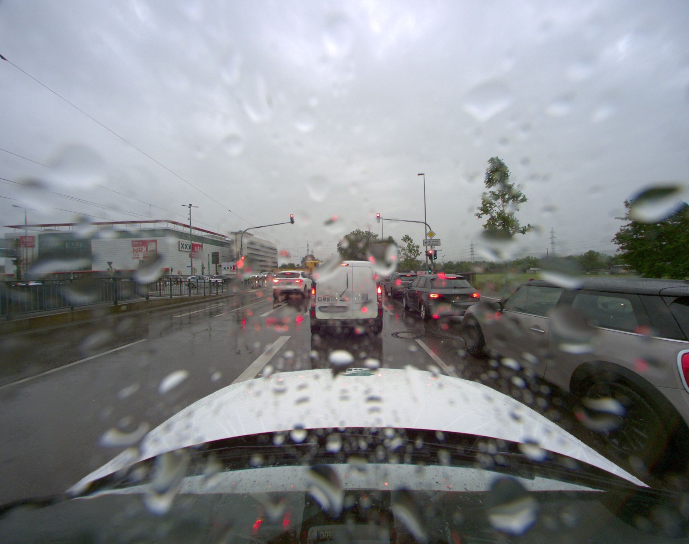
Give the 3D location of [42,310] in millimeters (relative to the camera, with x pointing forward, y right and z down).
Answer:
(7080, -8433, 1085)

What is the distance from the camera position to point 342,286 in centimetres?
589

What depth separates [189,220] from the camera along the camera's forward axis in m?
46.5

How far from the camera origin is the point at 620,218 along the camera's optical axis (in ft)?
102

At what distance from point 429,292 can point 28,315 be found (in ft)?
36.6

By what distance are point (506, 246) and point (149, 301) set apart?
63.9ft

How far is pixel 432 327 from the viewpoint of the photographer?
7262 millimetres

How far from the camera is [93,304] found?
27.9 ft

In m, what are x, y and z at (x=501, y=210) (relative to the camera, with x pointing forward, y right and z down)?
(16.77, 9.89, -3.85)

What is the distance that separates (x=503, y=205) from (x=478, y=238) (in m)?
5.43

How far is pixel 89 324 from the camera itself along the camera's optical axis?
774cm

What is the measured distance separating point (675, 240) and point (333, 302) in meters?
45.0

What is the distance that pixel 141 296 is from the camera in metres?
10.5

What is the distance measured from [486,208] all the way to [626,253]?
29876mm

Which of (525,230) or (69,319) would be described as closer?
(69,319)

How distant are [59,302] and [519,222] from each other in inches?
858

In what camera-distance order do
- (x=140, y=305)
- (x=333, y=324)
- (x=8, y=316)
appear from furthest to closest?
(x=140, y=305), (x=8, y=316), (x=333, y=324)

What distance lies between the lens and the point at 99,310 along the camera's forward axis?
854cm

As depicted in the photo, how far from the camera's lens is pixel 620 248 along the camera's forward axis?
100 feet

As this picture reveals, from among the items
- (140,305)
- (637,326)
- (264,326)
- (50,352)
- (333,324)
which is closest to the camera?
(637,326)

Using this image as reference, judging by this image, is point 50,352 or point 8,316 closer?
point 8,316

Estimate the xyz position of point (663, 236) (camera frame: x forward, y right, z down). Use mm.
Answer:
(29646, 36141, -3907)

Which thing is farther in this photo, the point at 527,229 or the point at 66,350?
the point at 527,229
